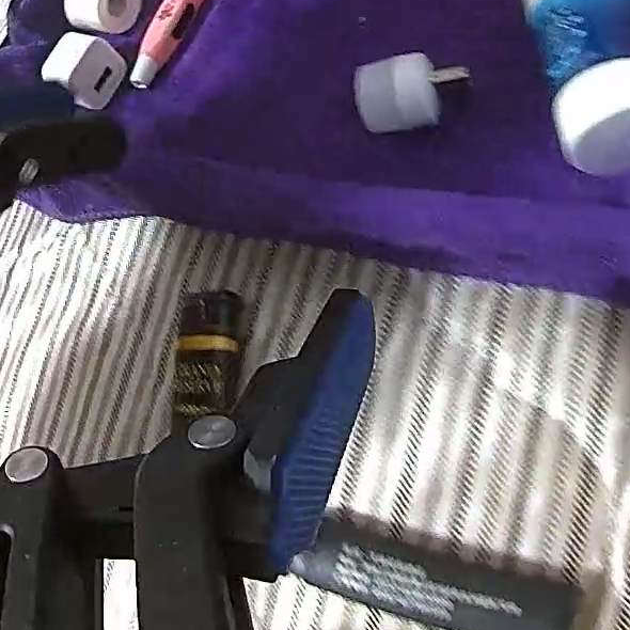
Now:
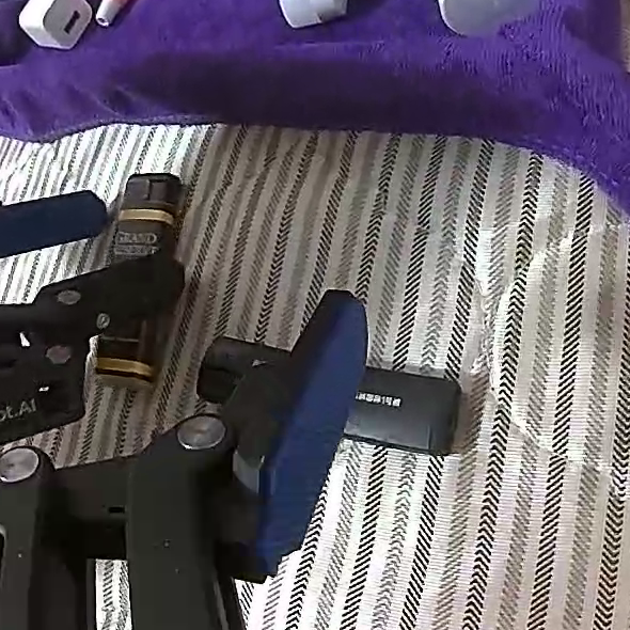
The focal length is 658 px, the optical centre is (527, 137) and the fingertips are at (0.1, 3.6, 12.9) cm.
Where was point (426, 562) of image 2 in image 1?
out of view
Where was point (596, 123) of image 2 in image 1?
out of view
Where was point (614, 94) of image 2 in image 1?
out of view
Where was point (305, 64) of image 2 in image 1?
[395, 191]
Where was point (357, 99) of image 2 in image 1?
[458, 242]
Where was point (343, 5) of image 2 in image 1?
[436, 112]
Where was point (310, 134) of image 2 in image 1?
[397, 270]
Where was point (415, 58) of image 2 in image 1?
[533, 207]
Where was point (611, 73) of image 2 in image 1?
out of view
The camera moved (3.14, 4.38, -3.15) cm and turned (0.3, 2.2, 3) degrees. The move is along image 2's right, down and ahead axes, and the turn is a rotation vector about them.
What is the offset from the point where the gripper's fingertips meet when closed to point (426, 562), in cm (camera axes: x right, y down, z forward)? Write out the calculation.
Same point in image 1: out of view, so can't triangulate
Estimated depth ≈ 14.2 cm
Right of the camera ≈ -2.6 cm
Down from the camera ≈ 10.9 cm
Offset = (right, down, depth) − fingertips = (-2.6, 10.9, 14.2) − (0.1, 3.6, 12.9) = (-2.7, 7.3, 1.3) cm
If I closed now, would that point be between the fingertips? no
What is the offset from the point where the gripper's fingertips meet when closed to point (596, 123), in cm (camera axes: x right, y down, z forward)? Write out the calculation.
Same point in image 1: out of view, so can't triangulate
Estimated depth ≈ 17.2 cm
Right of the camera = (x − centre x) × depth ÷ focal length = (596 − 527) × 17.2 ÷ 658 = 1.8 cm
Down from the camera = (y − centre y) × depth ÷ focal length = (123 − 137) × 17.2 ÷ 658 = -0.4 cm
Offset = (right, down, depth) − fingertips = (1.8, -0.4, 17.2) − (0.1, 3.6, 12.9) = (1.7, -4.0, 4.3) cm
If I closed now, would that point be between the fingertips? no
